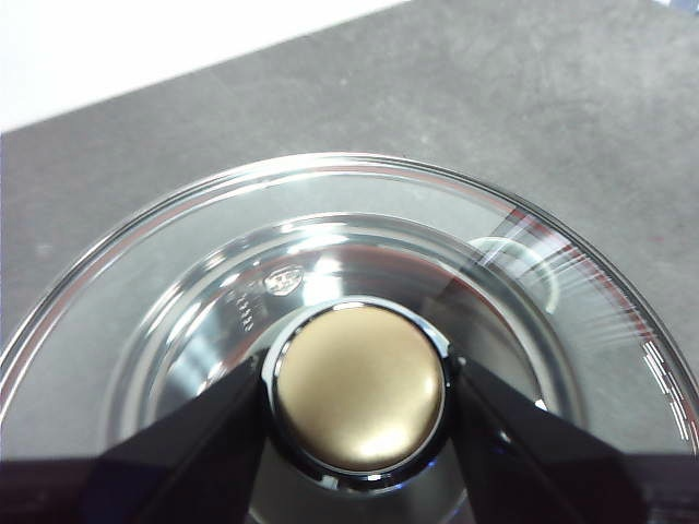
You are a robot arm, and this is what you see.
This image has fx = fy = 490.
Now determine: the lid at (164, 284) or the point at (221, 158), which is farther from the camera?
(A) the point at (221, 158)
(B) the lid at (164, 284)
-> (A) the point at (221, 158)
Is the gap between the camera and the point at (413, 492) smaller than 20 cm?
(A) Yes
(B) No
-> (A) Yes
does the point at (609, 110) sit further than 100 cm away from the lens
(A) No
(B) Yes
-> (A) No
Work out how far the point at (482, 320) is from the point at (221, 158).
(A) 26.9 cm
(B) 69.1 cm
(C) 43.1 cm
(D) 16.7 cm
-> (C) 43.1 cm
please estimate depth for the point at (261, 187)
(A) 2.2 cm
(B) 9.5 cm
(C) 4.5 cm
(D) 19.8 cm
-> (D) 19.8 cm
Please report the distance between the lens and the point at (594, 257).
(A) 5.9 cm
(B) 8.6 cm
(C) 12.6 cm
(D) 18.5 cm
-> (D) 18.5 cm
